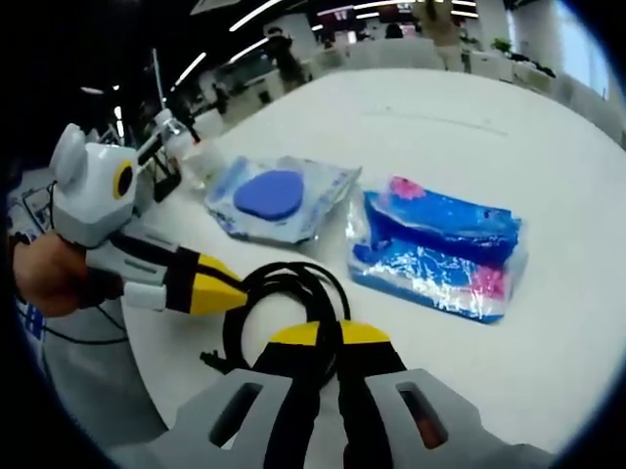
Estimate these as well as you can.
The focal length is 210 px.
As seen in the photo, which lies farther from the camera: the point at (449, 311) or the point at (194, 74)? the point at (194, 74)
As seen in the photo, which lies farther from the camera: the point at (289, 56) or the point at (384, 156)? the point at (289, 56)
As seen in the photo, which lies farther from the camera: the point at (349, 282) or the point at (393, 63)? the point at (393, 63)
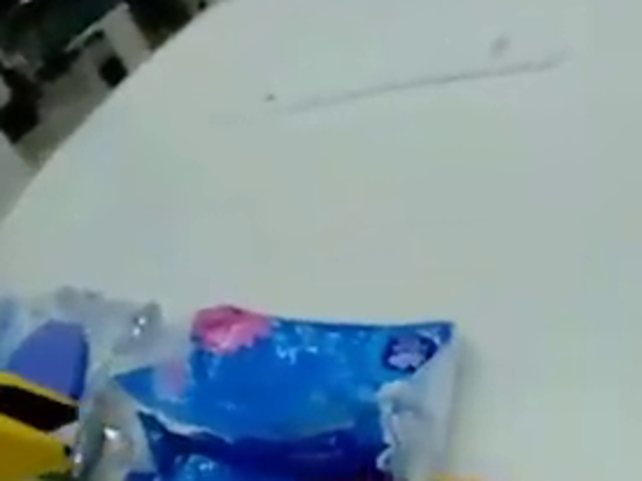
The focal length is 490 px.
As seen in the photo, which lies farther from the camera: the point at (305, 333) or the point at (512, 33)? the point at (512, 33)
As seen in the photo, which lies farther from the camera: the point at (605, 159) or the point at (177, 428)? the point at (605, 159)
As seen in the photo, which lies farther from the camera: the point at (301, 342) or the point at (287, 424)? the point at (301, 342)
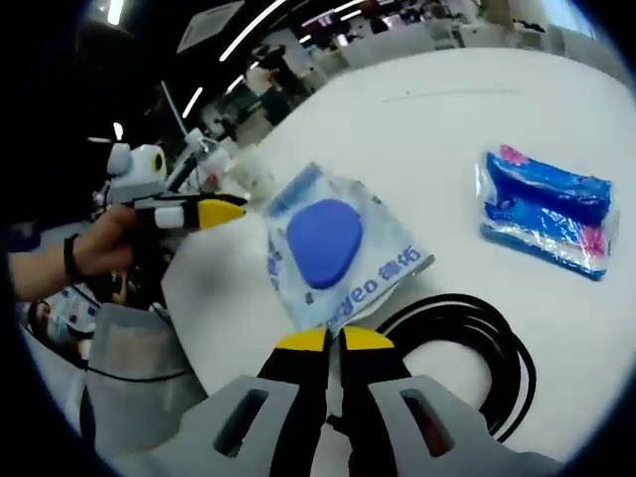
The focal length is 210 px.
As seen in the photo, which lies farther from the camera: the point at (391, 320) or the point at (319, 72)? the point at (319, 72)
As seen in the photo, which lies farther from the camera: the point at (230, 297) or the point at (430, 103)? the point at (430, 103)
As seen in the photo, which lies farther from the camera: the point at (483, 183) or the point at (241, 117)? the point at (241, 117)
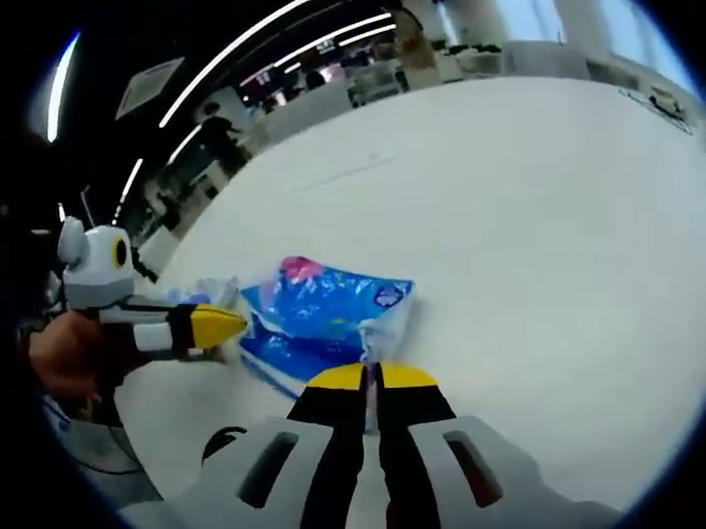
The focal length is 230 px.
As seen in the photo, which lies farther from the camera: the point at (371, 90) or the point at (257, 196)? the point at (371, 90)
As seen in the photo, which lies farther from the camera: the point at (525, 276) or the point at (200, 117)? the point at (200, 117)
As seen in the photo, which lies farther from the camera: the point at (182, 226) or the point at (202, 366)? the point at (182, 226)
